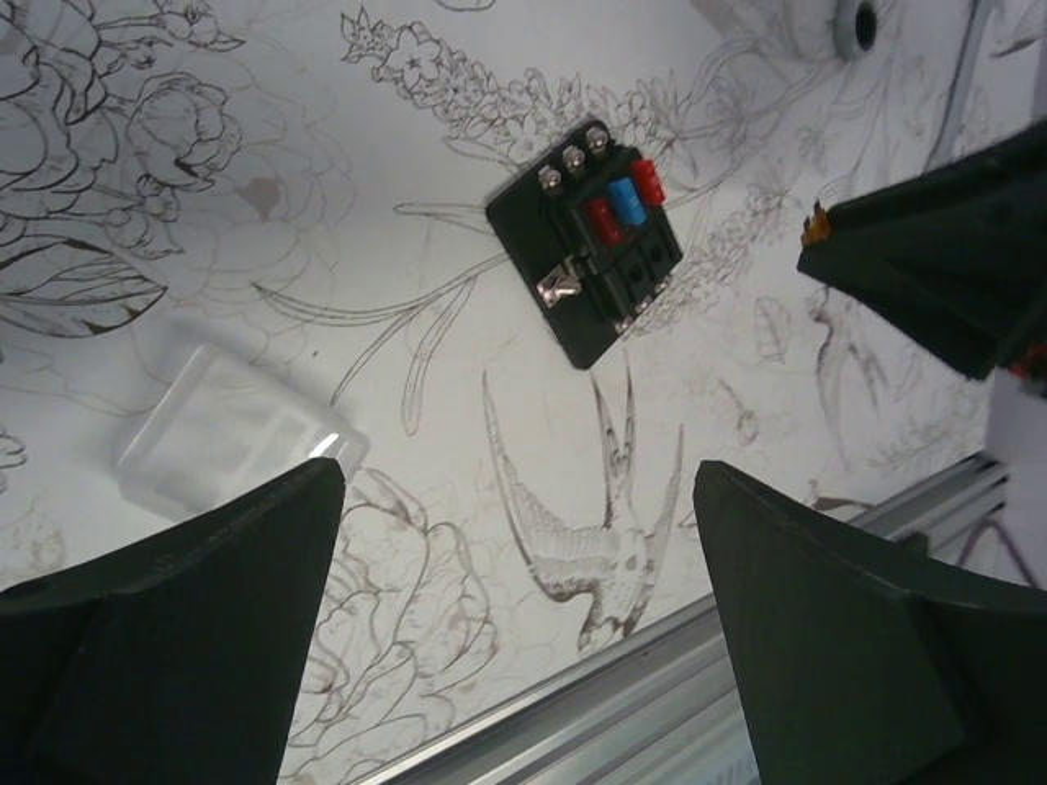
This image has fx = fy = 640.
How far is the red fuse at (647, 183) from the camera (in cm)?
25.9
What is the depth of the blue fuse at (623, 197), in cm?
25.3
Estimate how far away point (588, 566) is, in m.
0.315
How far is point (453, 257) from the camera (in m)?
0.243
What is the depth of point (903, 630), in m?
0.068
